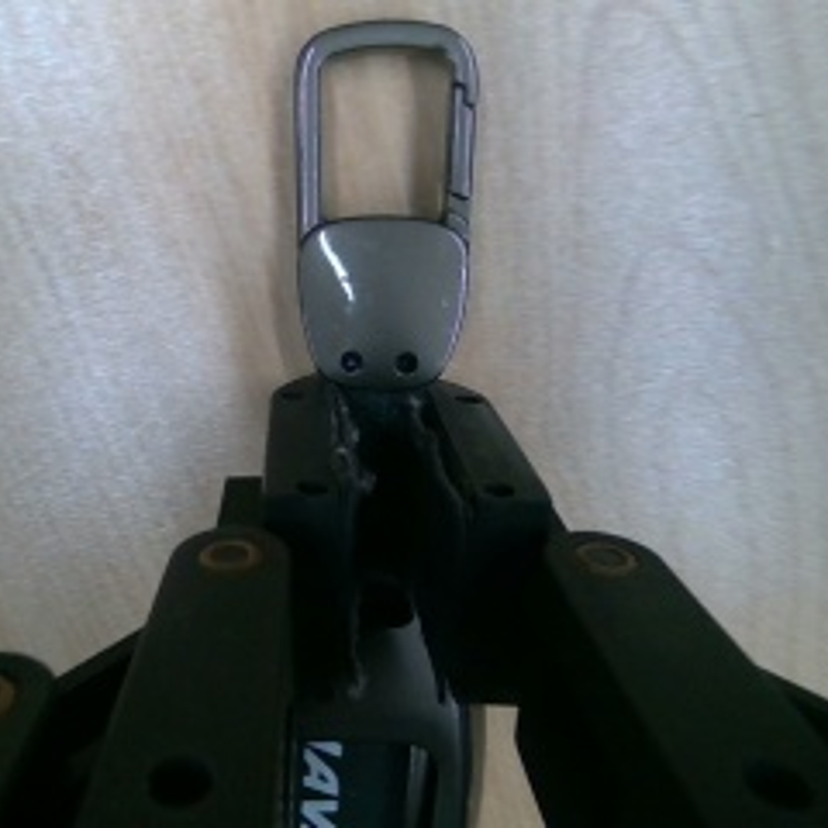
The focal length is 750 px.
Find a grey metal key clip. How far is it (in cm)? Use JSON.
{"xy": [381, 267], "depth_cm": 8.2}
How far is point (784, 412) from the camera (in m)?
0.108
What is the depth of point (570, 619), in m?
0.062
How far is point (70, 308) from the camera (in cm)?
10.2
